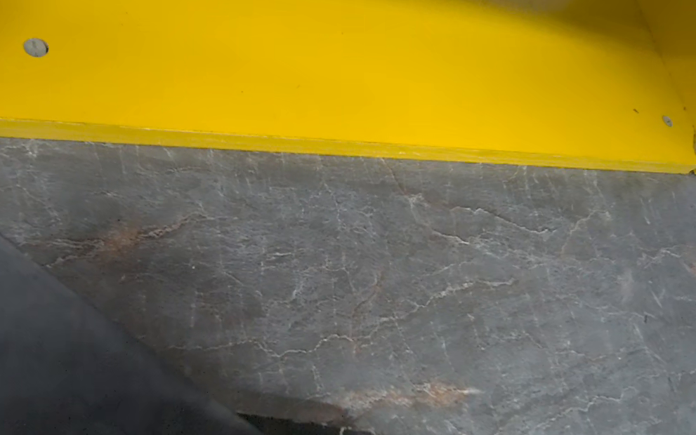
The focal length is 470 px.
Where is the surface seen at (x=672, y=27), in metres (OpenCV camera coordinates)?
(0.262, -0.142, 0.431)

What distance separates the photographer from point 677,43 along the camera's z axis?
1.401 feet

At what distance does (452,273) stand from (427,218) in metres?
0.032

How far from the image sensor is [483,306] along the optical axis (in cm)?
26.7

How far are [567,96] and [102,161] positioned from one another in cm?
30.6

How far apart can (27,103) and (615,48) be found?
0.412 metres

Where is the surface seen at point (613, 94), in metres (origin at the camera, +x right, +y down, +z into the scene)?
(0.195, -0.082, 0.382)

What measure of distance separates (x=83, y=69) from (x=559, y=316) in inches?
11.06

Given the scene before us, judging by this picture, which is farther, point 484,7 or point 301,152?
point 484,7

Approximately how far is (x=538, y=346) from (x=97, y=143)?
25.1 cm

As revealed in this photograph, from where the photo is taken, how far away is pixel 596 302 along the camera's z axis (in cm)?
30.5

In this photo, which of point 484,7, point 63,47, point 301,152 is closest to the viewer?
point 63,47

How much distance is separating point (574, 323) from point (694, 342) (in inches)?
4.00

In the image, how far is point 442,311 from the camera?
254 mm

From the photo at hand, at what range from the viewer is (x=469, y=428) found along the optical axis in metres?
0.232

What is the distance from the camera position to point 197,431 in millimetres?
121

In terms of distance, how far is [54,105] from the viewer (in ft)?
0.654

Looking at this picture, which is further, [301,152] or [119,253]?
[301,152]

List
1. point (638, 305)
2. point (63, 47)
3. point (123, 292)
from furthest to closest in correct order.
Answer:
point (638, 305) > point (63, 47) > point (123, 292)

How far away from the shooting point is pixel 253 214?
0.763 ft

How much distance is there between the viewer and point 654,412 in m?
0.286

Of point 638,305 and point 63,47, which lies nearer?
point 63,47

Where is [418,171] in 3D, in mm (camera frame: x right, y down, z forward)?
(41, -24, 290)
